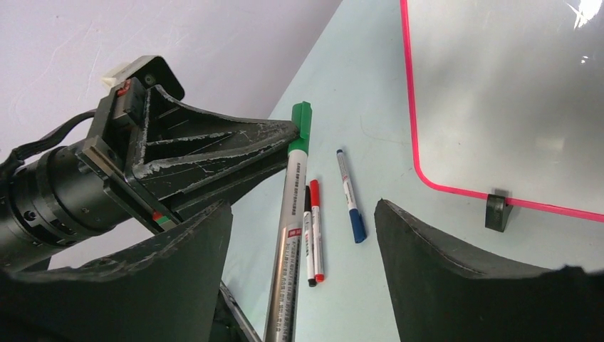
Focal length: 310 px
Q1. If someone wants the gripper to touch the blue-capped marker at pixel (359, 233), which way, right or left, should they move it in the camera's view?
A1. Right.

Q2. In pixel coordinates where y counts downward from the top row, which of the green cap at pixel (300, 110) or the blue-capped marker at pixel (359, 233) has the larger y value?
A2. The blue-capped marker.

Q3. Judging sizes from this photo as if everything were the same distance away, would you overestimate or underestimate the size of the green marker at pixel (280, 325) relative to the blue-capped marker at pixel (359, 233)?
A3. Overestimate.

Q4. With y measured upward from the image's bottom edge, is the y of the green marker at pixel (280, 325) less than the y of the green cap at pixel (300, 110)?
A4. Yes.

